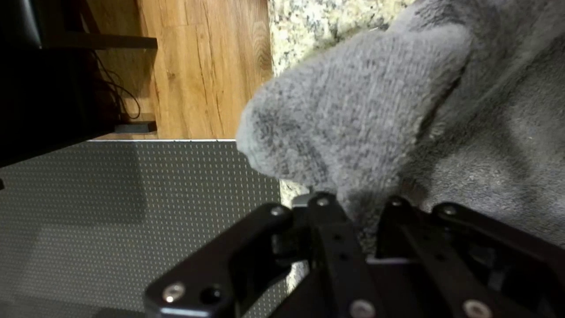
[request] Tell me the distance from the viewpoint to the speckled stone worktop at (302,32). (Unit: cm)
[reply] Estimated at 28.9 centimetres.
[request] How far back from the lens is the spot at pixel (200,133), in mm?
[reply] Around 1331 millimetres.
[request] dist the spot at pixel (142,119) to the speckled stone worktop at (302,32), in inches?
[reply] approx 49.0 inches
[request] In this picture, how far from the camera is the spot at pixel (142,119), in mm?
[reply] I'd say 1370 millimetres.
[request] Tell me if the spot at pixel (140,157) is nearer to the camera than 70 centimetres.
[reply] no
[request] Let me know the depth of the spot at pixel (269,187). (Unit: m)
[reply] It's 1.322 metres away.
